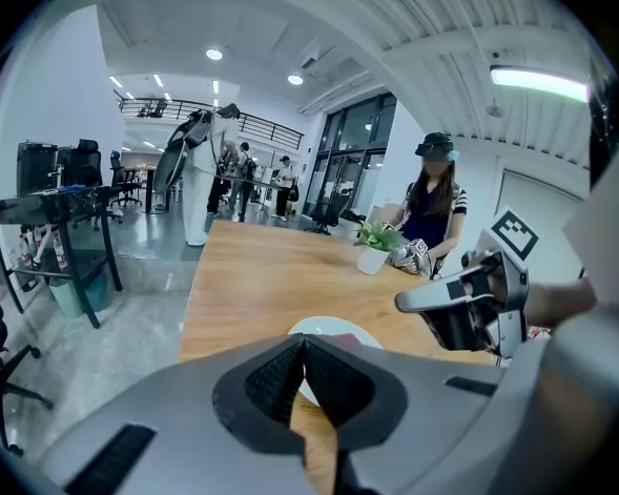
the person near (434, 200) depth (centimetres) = 82.8
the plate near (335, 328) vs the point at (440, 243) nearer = plate near (335, 328)
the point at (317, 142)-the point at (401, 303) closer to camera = point at (401, 303)
